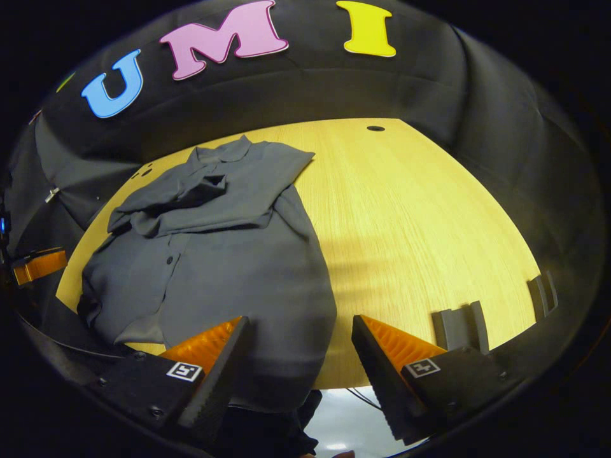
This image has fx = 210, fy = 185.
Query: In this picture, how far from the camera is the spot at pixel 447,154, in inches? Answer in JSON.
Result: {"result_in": 13.8}
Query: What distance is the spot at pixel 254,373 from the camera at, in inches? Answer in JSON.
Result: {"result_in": 5.2}
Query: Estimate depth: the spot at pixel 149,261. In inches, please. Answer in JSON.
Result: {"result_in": 10.0}
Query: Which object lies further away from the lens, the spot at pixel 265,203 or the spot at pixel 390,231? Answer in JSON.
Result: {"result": "spot at pixel 265,203"}
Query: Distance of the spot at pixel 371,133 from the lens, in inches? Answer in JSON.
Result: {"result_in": 19.0}
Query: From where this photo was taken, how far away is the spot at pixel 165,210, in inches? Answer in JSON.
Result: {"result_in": 11.8}
